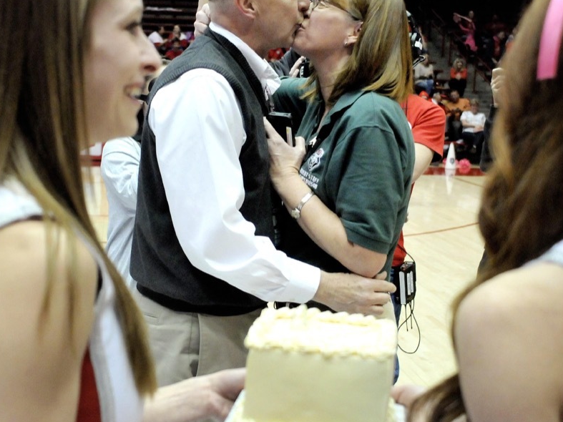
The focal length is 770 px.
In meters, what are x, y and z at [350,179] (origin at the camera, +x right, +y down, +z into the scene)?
(0.20, -0.09, 2.18)

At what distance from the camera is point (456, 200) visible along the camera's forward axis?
1014 centimetres

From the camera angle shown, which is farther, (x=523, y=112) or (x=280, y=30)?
(x=280, y=30)

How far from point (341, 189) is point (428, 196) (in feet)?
27.8

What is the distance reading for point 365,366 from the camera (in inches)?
54.5

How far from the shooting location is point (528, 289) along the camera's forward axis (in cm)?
91

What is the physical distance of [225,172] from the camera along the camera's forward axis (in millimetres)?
1932

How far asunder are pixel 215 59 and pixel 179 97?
7.0 inches

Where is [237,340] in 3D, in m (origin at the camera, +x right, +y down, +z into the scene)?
(-0.12, 0.36, 2.17)

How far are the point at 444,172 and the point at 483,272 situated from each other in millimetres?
12283

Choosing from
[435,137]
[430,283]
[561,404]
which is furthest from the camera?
[430,283]

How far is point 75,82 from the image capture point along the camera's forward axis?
1007 millimetres

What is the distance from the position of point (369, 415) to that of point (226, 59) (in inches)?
43.4

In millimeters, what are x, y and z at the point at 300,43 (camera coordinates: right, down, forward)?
(61, -529, 2424)

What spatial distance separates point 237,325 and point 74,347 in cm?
125

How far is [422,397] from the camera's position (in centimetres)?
119

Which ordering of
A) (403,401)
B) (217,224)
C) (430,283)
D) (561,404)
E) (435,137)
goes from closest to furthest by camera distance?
(561,404), (403,401), (217,224), (435,137), (430,283)

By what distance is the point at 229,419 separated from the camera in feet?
4.68

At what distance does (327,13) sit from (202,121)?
71 centimetres

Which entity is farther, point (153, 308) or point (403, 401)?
point (153, 308)

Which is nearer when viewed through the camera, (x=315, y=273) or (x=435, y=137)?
(x=315, y=273)

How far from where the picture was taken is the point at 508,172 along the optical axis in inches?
41.2

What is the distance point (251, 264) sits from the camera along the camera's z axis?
77.7 inches
